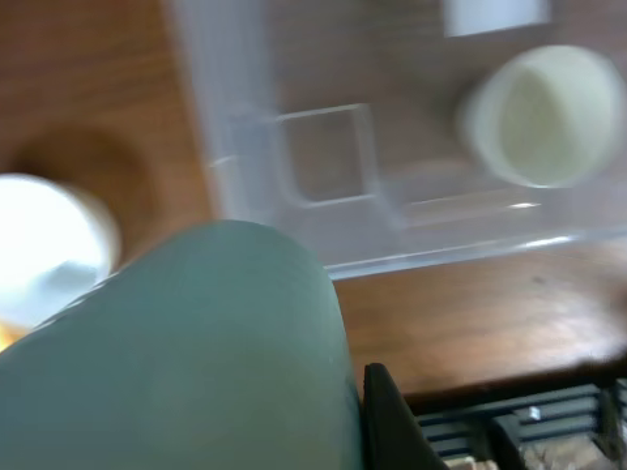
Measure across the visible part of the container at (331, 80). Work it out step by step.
Real size: about 18.4 cm
Edges: (463, 37), (463, 259)
Size in the image = 259 - 37 = 222 px
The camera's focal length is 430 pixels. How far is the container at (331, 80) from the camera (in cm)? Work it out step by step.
Distance from the camera = focal length * real size / size in the image = 430 * 18.4 / 222 = 35.6 cm
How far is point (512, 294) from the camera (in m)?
0.394
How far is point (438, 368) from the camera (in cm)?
41.2
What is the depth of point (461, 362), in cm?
41.2
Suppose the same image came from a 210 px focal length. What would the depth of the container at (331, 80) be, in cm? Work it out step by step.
Distance from the camera = focal length * real size / size in the image = 210 * 18.4 / 222 = 17.4 cm
